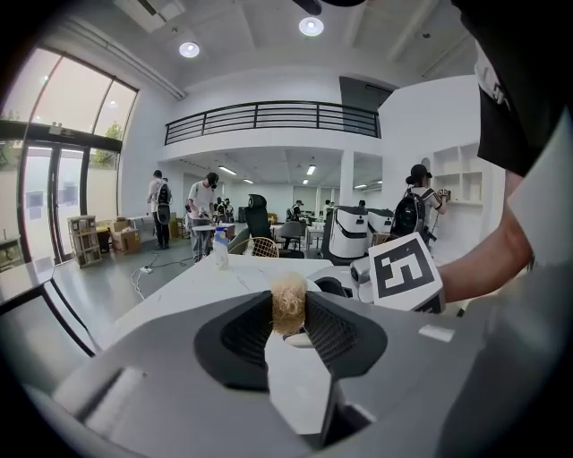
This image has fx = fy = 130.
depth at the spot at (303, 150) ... 118 inches
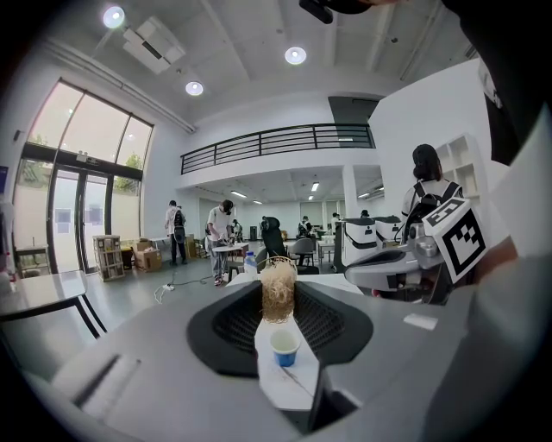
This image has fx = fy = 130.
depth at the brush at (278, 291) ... 4 inches
